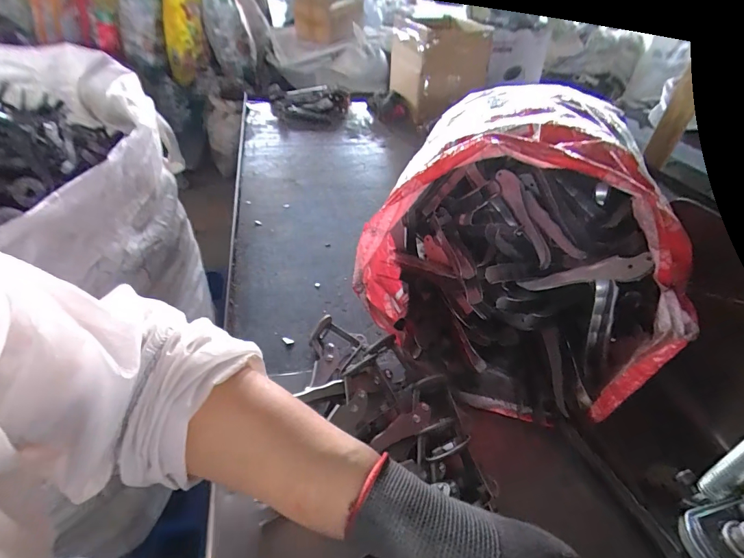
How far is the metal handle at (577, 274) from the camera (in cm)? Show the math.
Edge pixels: (517, 282), (653, 266)
True span: about 14.0 cm
Apparent span = sqrt((653 - 517)^2 + (282 - 266)^2) = 137 px
Focal length: about 390 px
Depth = focal length * true span / apparent span = 390 * 14.0 / 137 = 39.9 cm
